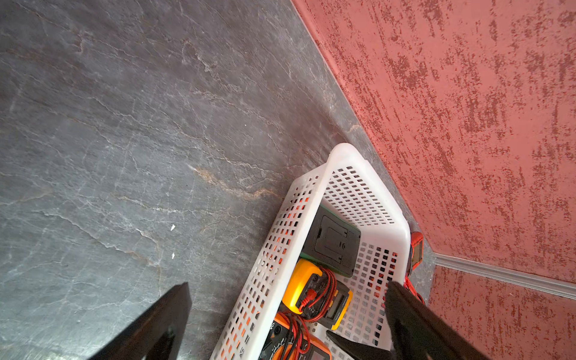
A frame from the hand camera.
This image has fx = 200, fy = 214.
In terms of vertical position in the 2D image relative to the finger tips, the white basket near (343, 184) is further up.
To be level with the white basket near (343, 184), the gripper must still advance 20.8cm.
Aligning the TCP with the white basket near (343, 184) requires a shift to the right.
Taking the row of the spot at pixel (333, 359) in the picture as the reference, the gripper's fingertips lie above it.
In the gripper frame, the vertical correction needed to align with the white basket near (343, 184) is 5.7cm down.
